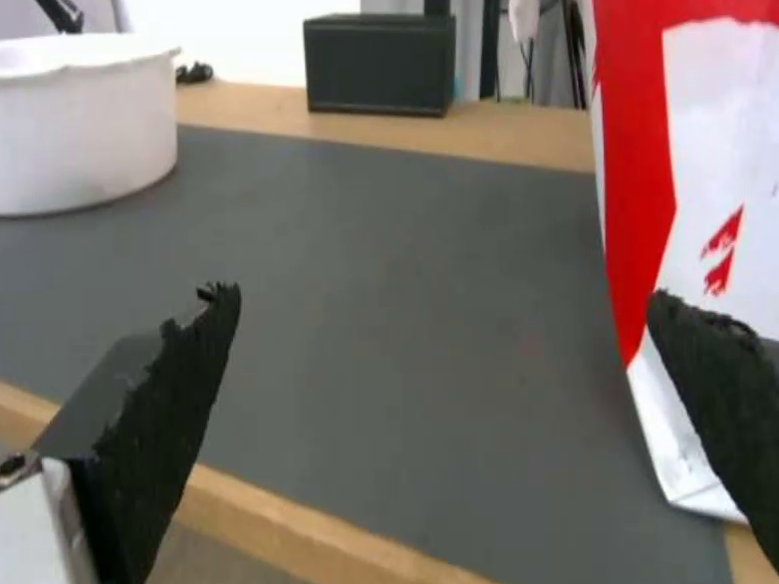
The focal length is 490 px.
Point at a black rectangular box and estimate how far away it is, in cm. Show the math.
Location: (372, 63)
Edge pixels: (306, 62), (453, 66)
Size in pixels = √((453 − 306)² + (66 − 62)²) = 147 px
Actual size ≈ 20.9 cm
Distance = focal length × actual size / size in pixels = 490 × 20.9 / 147 = 69.7 cm
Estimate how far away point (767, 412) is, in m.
0.087
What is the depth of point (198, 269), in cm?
37.5
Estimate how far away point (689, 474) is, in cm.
19.7
